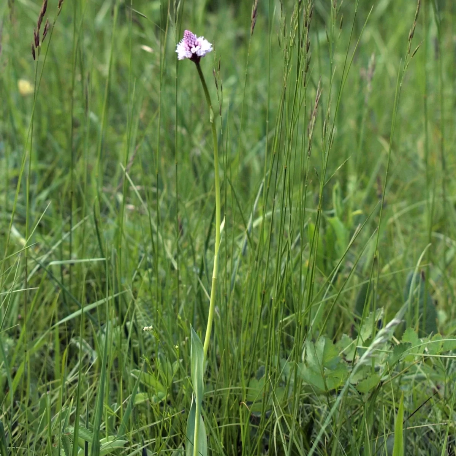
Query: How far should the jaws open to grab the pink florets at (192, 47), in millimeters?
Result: 29 mm.
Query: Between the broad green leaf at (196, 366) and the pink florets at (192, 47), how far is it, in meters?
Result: 0.258 m.
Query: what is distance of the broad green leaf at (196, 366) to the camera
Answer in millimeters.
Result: 709 mm.
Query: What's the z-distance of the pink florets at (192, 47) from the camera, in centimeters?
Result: 69.7 cm.
